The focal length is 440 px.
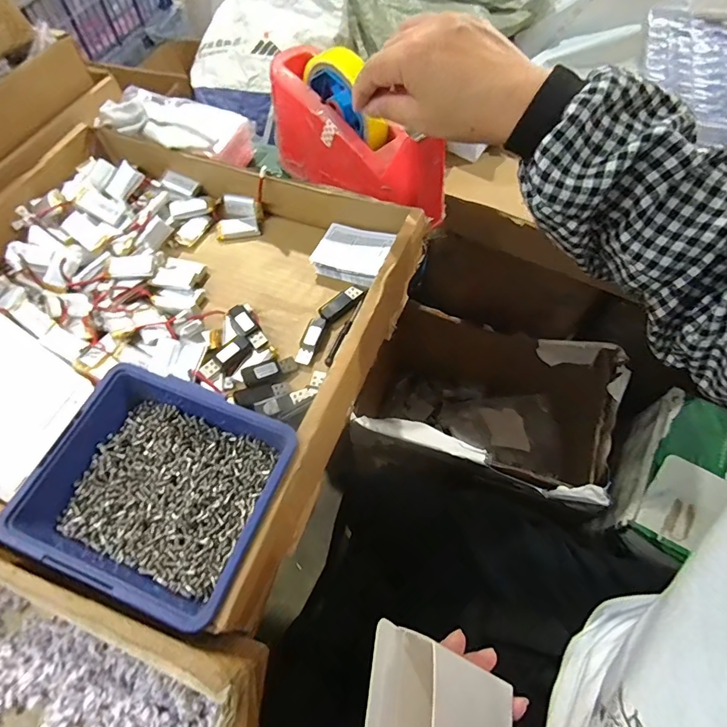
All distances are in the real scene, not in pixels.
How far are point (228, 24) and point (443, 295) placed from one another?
0.851 m

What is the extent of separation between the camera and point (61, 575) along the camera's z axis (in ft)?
0.798

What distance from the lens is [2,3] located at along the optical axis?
415 millimetres

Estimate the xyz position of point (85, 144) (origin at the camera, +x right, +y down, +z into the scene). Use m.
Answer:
(-0.290, -0.229, 0.458)

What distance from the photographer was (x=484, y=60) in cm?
26.1

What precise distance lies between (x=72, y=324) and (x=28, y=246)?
0.287 ft

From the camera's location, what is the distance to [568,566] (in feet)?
1.444

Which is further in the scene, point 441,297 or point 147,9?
point 147,9

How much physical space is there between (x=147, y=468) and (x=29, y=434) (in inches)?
4.25

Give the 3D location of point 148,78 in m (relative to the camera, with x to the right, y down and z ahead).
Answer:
(-0.543, -0.720, 1.108)

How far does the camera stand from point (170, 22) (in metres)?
1.364

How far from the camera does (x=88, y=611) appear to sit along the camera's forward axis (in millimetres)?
240

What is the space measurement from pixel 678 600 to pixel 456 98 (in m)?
0.303

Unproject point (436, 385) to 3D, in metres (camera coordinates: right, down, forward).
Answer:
(0.182, 0.054, 1.088)

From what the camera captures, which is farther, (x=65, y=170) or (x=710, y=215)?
(x=65, y=170)

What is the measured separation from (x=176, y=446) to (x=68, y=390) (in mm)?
119

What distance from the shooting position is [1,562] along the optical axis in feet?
0.830

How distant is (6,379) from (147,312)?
0.384 ft

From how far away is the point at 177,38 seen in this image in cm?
139.3

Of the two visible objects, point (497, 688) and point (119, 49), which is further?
point (119, 49)

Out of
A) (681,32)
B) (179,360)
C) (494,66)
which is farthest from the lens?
(681,32)

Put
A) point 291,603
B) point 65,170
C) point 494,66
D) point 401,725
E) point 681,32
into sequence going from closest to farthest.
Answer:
point 401,725
point 494,66
point 65,170
point 681,32
point 291,603

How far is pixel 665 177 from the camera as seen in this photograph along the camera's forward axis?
25.1 centimetres
